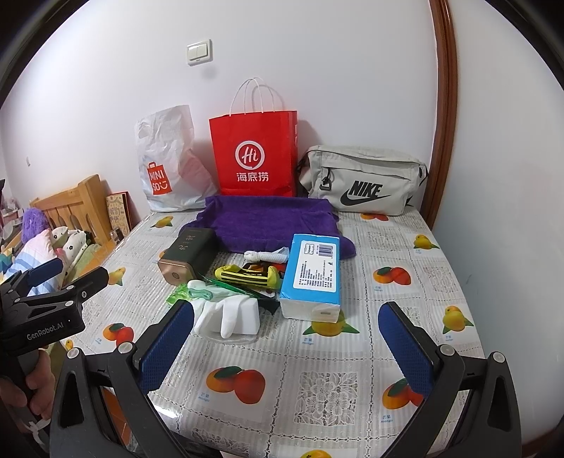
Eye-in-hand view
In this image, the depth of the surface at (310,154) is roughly 0.573 m.
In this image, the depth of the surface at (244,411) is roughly 0.211 m.
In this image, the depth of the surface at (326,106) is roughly 0.572 m.
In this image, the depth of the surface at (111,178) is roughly 0.771 m.
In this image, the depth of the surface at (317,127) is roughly 0.616 m.
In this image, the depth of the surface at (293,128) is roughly 0.548 m.
